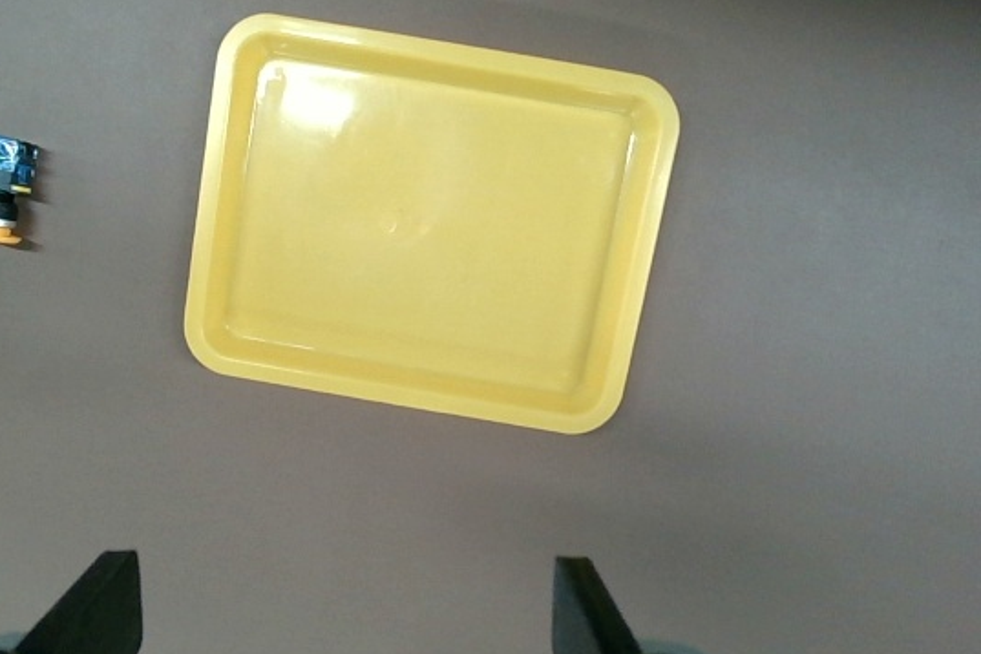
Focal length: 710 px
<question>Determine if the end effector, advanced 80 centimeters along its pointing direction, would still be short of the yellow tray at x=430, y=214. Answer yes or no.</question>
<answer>No</answer>
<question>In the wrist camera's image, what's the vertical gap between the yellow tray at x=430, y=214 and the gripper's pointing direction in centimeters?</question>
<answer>9.1 centimeters up</answer>
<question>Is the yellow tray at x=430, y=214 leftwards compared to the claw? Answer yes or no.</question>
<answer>No</answer>
